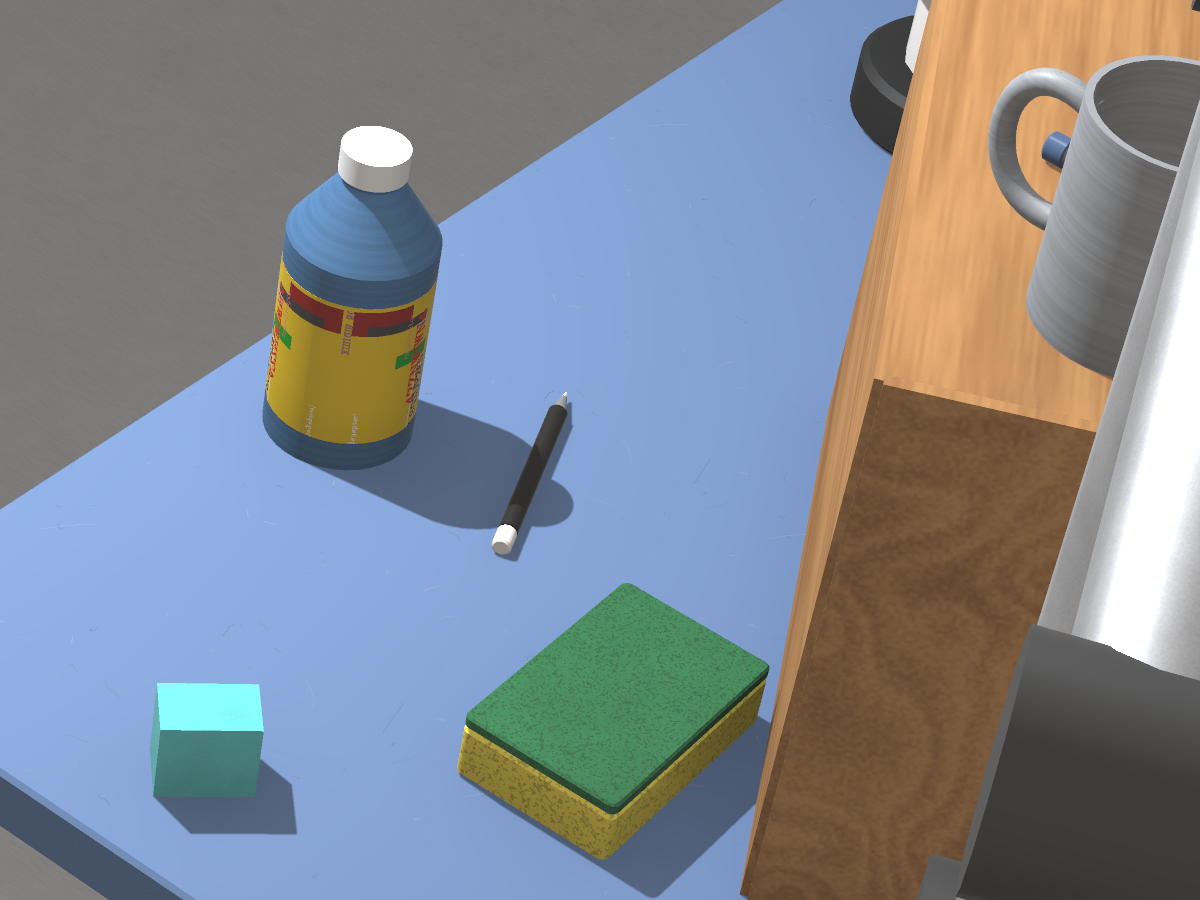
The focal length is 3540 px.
Q1. Is the mug @ column 1098, row 194 located more distant from the camera compared to the pen @ column 530, row 477? Reply YES or NO.
A1. NO

Q2. Kindly provide the distance between the mug @ column 1098, row 194 and the sponge @ column 612, row 719. (in centimeters)
A2. 32

Q3. How much distance separates the camera from the bottle @ column 353, row 310? (in centimeters)
A3. 149

Q4. Camera distance of the sponge @ column 612, row 719? (in centimeters)
A4. 140

Q5. Measured from the camera, is the surface at column 793, row 584 farther than the surface at column 1055, row 504? Reply YES or NO.
A5. YES

